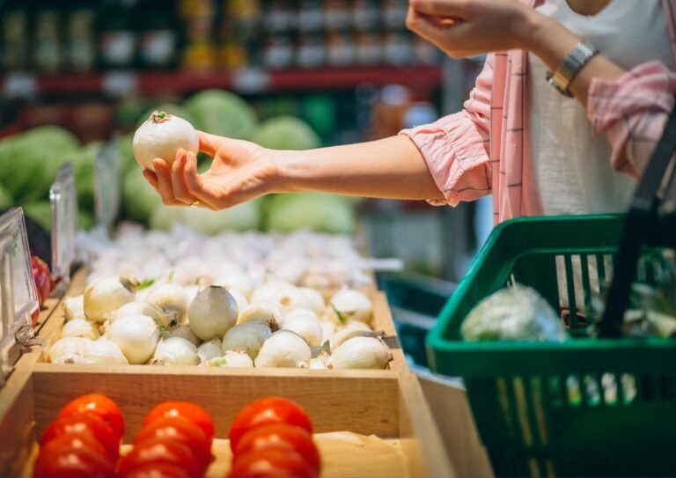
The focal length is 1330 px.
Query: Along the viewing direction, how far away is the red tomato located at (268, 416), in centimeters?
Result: 123.8 cm
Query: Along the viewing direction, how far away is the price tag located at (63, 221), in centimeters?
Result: 176.5 cm
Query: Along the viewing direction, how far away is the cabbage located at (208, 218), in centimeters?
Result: 235.0 cm
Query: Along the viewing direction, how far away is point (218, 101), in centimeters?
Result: 269.6 cm
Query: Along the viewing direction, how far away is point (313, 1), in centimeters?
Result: 297.9 cm
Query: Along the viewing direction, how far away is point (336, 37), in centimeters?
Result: 292.1 cm
